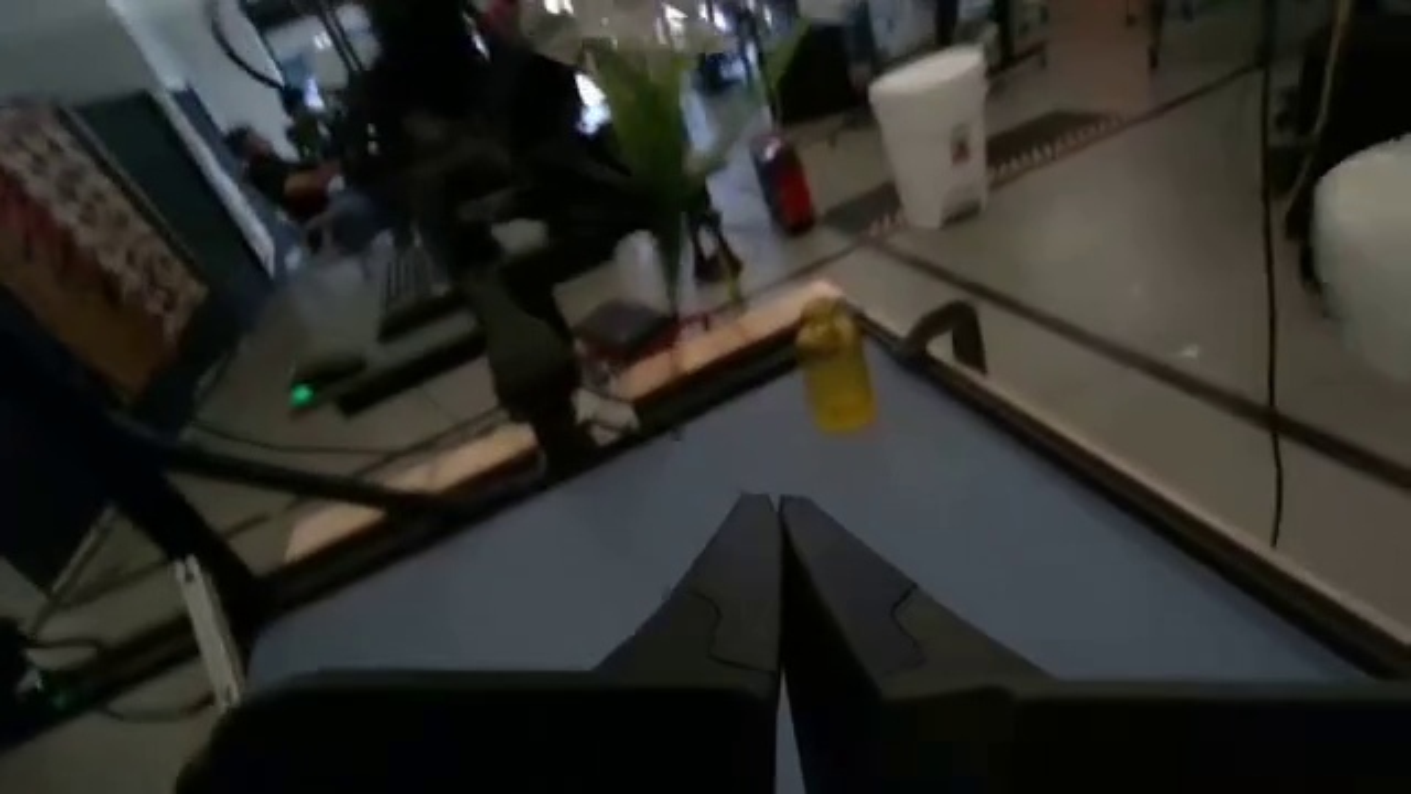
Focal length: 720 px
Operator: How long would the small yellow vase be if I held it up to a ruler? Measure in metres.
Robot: roughly 0.133m
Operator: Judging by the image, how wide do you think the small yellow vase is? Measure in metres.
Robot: roughly 0.060m
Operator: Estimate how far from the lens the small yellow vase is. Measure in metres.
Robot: roughly 0.670m
